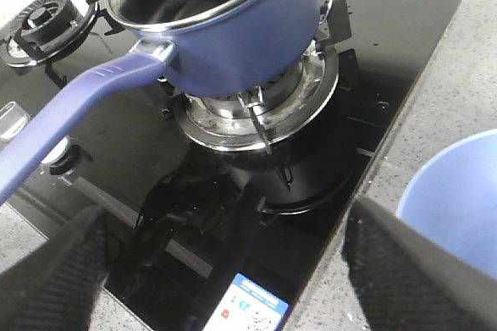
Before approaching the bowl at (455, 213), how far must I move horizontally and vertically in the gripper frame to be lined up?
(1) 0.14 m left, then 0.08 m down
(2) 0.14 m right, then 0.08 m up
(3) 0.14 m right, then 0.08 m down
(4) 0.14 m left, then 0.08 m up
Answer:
3
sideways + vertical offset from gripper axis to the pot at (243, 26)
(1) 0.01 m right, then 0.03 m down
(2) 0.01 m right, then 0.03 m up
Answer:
2
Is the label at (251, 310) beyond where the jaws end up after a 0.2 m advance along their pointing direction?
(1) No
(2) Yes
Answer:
1
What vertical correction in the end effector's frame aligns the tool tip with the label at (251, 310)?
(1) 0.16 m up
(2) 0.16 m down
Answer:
2
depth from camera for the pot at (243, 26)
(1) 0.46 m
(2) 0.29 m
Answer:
2
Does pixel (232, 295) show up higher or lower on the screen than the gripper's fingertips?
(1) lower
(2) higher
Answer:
1
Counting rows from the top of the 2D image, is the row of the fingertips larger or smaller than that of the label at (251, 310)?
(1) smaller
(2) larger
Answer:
1
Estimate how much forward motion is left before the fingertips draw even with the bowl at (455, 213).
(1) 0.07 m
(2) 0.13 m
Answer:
2
